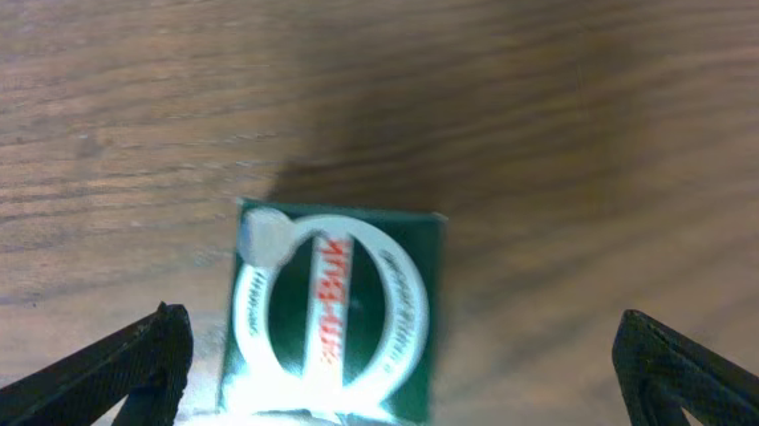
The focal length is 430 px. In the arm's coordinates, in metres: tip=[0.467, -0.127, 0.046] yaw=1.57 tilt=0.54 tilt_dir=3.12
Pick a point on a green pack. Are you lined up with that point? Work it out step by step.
Green pack: pixel (328, 357)
Where the gripper would land: (400, 318)
Gap right in the picture ≈ -0.021 m
Gap up in the picture ≈ -0.011 m
Picture right, in the arm's axes = (cos(yaw), sin(yaw)) = (cos(1.57), sin(1.57)) = (0.001, 1.000)
Picture up, in the arm's axes = (-sin(yaw), cos(yaw)) = (-1.000, 0.001)
Move = gap right · picture right + gap up · picture up = -0.021 · (0.001, 1.000) + (-0.011) · (-1.000, 0.001) = (0.011, -0.021) m
New position = tip + move = (0.467, -0.127) + (0.011, -0.021) = (0.478, -0.148) m
Distance to move = √(0.011² + (-0.021)²) = 0.024 m
Lined up (within 0.02 m)? 0.024 ≥ 0.02, so no
